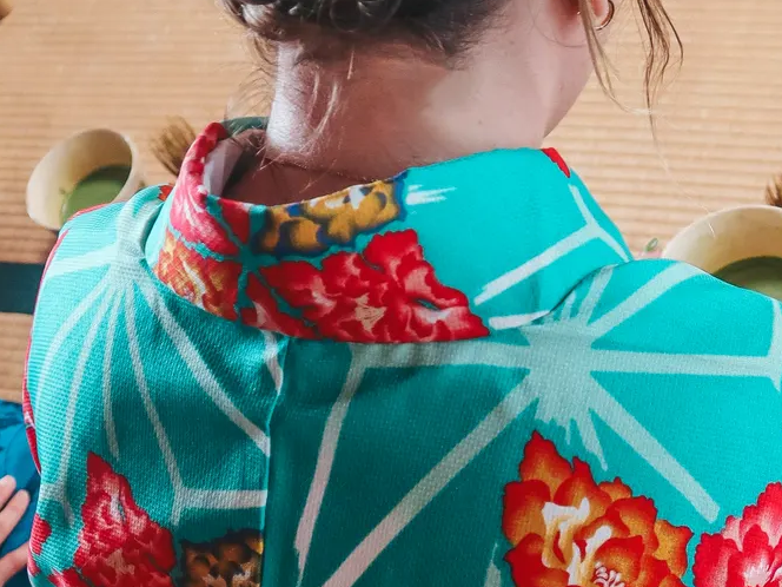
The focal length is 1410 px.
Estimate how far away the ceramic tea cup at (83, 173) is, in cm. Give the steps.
Endpoints: (25, 200), (135, 150)
True span ≈ 17.5 cm
Span in the image = √((135 - 25)² + (200 - 150)²) = 121 px
Depth = focal length × true span / span in the image = 1410 × 17.5 / 121 = 203.9 cm
